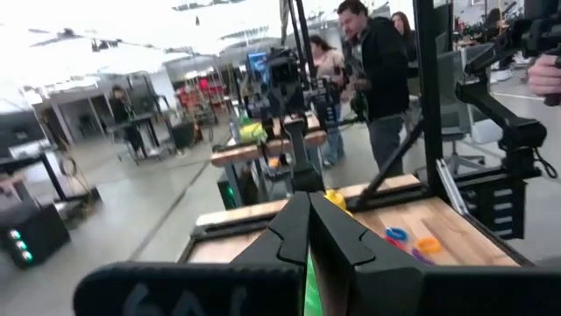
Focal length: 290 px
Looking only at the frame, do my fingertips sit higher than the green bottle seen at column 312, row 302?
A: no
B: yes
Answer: B
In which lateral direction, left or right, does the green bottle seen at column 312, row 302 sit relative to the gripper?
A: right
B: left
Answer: A
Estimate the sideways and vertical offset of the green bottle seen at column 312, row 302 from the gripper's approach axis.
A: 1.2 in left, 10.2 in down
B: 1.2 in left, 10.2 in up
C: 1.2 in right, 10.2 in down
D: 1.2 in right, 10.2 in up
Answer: C
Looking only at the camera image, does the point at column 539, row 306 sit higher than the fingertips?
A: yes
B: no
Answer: B
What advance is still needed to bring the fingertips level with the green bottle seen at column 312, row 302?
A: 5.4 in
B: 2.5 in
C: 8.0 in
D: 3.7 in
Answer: C
